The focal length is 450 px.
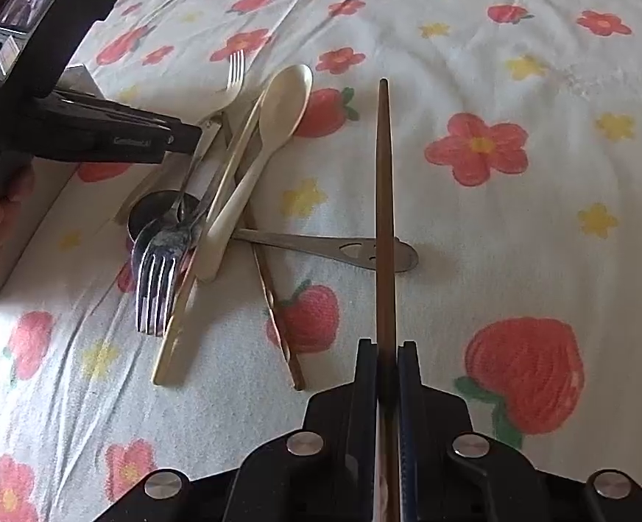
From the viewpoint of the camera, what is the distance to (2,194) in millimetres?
179

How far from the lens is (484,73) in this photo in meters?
0.261

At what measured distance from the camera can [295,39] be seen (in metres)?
0.344

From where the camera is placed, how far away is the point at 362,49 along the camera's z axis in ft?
1.015

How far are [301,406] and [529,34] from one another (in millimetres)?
293

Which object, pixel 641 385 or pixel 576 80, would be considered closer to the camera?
pixel 641 385

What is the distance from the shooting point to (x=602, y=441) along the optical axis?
0.135m

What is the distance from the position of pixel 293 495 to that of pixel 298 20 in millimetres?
388

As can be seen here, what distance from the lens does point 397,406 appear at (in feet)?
0.351

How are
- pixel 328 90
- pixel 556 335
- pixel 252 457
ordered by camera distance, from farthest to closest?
pixel 328 90 > pixel 556 335 > pixel 252 457

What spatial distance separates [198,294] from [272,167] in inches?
3.41

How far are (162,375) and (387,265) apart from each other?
127 mm

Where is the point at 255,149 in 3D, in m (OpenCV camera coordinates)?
(-0.041, -0.067, 0.269)

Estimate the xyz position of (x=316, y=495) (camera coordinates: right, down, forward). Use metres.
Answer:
(-0.002, 0.042, 0.074)

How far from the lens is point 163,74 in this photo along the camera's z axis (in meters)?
0.376

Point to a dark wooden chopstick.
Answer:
[385, 190]

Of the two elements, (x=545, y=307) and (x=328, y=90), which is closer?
(x=545, y=307)

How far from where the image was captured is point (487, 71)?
26.3 centimetres
